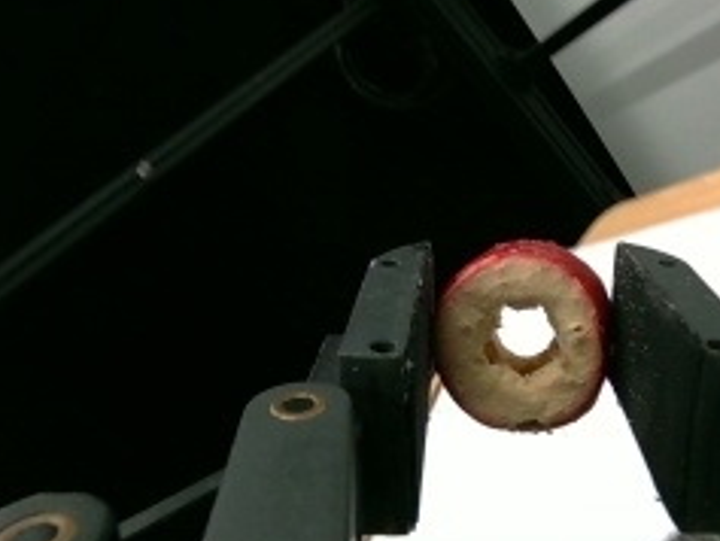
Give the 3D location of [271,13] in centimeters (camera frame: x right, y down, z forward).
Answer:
(-17.2, -52.2, 138.4)

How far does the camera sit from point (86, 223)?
3.862 ft

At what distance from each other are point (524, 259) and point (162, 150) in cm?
120.8

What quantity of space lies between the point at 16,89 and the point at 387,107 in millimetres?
674

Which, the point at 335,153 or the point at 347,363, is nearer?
the point at 347,363

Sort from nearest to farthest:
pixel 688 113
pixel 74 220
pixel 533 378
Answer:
pixel 533 378
pixel 74 220
pixel 688 113

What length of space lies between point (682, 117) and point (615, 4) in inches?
19.42

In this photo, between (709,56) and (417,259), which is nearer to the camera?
(417,259)

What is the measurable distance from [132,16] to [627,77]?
3.596 feet

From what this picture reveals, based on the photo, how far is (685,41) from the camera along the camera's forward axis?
1387 mm

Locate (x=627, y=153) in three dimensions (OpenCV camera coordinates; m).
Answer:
(0.713, -0.314, 1.672)

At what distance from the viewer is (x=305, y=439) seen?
67 mm

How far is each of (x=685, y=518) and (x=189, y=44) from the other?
53.80 inches

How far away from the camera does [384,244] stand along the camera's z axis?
1.416 meters

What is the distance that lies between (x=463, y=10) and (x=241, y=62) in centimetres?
47.7

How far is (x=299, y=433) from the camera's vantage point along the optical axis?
0.068 meters

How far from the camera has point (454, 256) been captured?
58.00 inches

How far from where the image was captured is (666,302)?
3.18 inches

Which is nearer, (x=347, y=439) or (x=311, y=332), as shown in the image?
(x=347, y=439)

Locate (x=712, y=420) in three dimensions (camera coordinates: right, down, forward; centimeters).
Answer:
(4.0, 1.7, 7.0)

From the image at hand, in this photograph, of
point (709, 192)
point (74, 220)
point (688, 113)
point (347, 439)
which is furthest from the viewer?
point (688, 113)

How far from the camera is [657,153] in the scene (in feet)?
5.257

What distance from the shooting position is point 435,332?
4.47 inches
